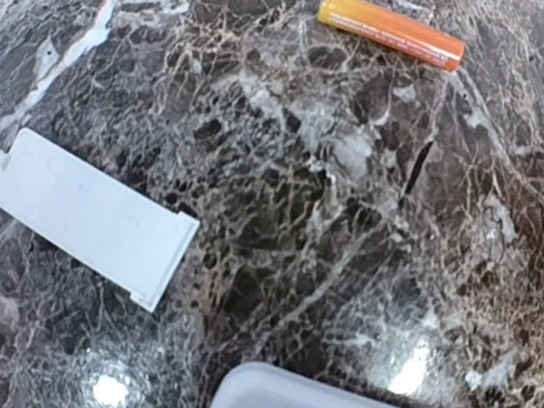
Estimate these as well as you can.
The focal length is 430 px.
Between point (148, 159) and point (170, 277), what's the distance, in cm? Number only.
3.2

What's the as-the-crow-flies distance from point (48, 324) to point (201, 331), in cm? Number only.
4.5

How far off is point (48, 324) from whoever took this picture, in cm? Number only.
10.7

